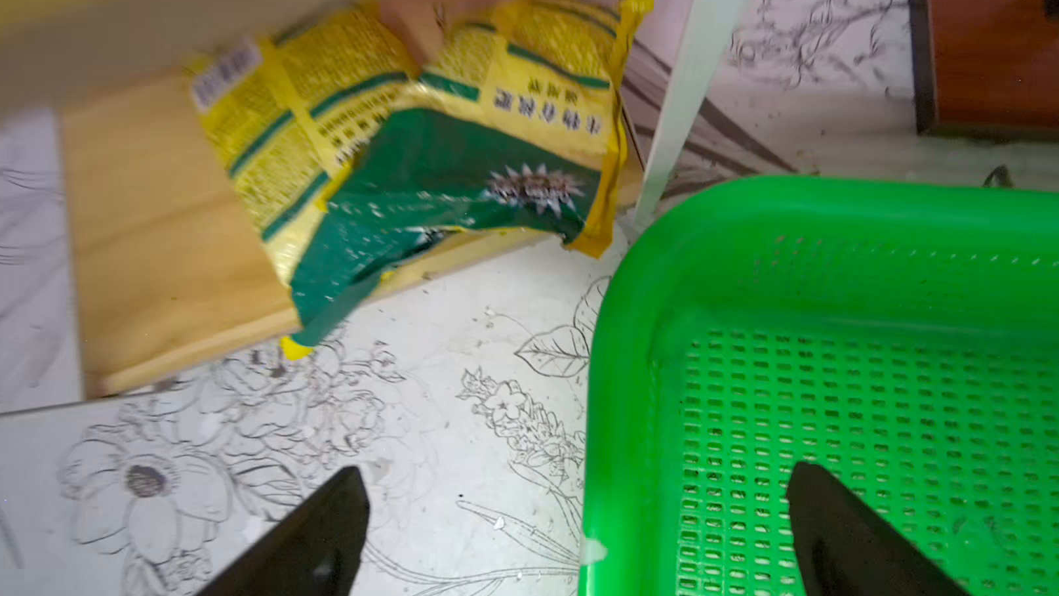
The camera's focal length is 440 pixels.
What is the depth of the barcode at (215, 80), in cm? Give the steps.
Real size: about 3.9 cm
Edges: (193, 100), (256, 46)
Size in pixels = sqrt((256 - 193)^2 + (100 - 46)^2) = 83 px
Depth = focal length * real size / size in pixels = 440 * 3.9 / 83 = 20.7 cm
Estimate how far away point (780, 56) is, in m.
0.269
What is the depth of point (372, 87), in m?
0.198
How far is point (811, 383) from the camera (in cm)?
23.2
